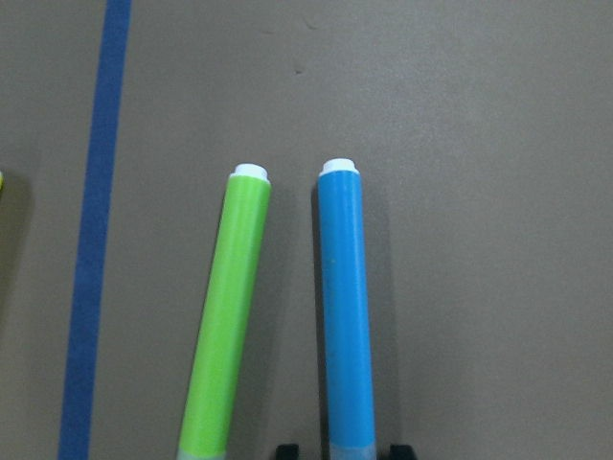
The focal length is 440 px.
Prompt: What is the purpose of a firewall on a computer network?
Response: A firewall monitors network traffic and blocks connections that are not permitted by its rules.

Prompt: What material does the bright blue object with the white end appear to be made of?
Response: It appears to be made of plastic.

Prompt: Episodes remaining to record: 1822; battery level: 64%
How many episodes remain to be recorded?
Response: 1822 episodes

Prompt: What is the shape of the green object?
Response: It is a long, slender cylinder.

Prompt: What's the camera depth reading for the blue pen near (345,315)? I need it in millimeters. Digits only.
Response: 143

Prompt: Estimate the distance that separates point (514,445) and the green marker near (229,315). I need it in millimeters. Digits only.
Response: 108

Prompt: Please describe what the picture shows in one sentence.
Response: The picture shows a green marker and a blue marker lying side by side on a grey surface, with a dark blue stripe to their left.

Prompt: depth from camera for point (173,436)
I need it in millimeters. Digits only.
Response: 150

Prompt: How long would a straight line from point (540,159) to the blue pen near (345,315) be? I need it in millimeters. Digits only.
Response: 100

